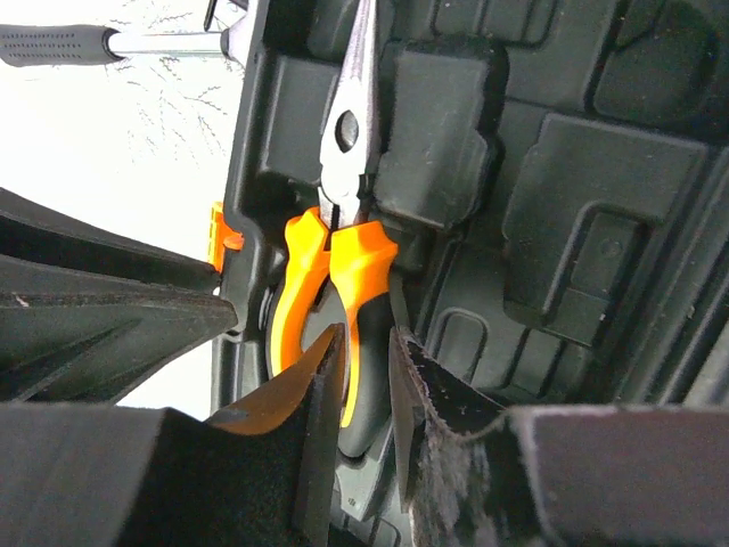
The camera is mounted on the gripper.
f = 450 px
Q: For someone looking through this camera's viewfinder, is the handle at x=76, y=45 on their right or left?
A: left
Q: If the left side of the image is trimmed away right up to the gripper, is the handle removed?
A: yes
